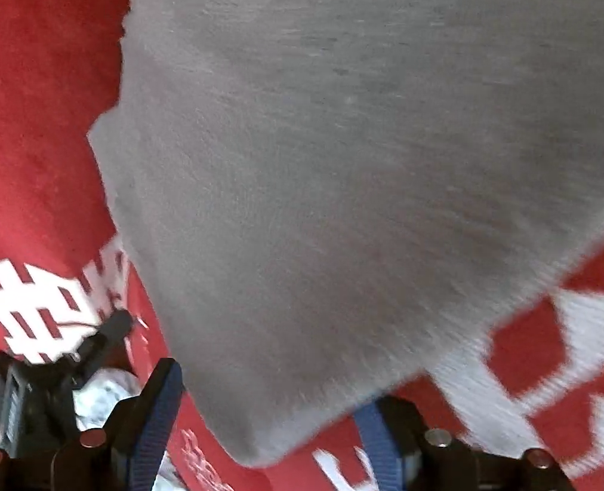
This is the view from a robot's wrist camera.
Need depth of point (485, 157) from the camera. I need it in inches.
3.2 in
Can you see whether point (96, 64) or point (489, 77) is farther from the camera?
point (96, 64)
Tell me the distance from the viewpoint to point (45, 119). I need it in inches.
10.5 in
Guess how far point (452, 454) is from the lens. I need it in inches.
2.7 in
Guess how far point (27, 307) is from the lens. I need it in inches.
17.4 in
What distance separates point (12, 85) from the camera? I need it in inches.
8.5 in
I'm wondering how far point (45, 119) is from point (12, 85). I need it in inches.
2.1 in
